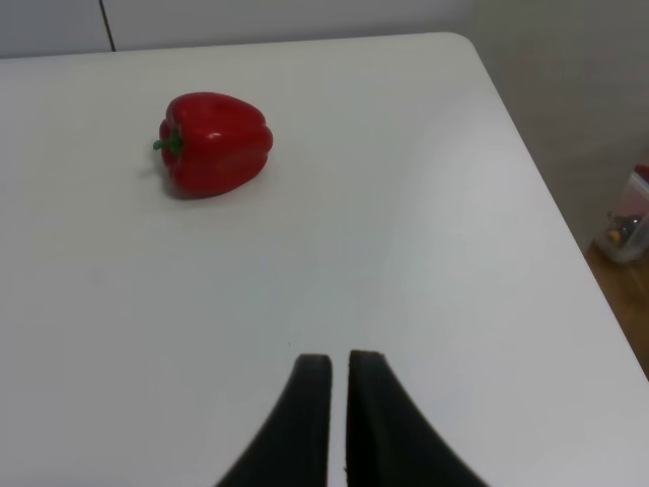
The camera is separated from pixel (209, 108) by 19.4 inches.
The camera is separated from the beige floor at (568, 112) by 33.7 inches.
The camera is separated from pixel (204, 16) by 24.9 inches.
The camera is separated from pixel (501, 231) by 20.0 inches.
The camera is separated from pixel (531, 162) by 22.1 inches.
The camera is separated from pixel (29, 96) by 23.8 inches.
